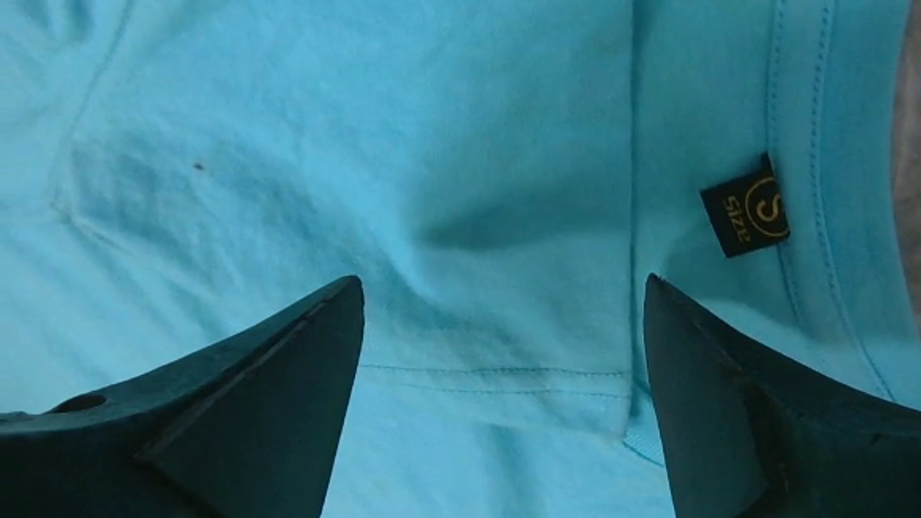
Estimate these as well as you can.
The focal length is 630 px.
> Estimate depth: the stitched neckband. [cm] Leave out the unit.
12.1
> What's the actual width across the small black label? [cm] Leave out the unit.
1.5
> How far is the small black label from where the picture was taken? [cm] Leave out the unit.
13.6
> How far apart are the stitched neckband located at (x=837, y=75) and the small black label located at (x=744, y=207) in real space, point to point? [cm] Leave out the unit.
3.2
